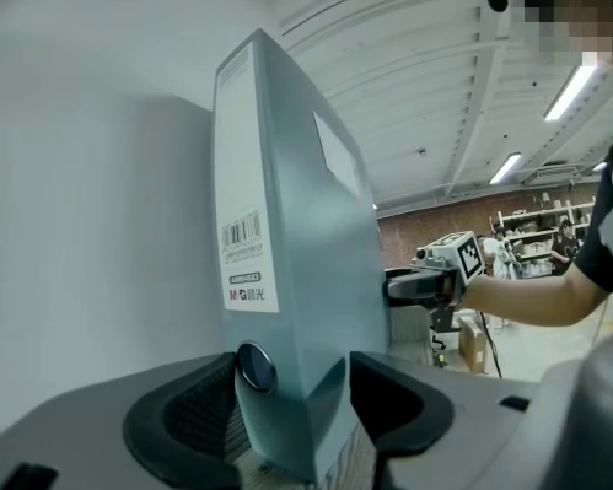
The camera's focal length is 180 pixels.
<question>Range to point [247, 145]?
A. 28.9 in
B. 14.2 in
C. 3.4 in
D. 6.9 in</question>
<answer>C</answer>
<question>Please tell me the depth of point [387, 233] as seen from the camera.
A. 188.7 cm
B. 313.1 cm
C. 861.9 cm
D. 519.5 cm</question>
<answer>D</answer>
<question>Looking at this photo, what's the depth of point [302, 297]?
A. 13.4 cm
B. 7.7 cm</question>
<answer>B</answer>
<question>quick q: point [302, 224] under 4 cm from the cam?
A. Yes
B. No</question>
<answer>B</answer>
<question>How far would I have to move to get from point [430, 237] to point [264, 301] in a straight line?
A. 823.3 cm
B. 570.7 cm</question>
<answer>B</answer>
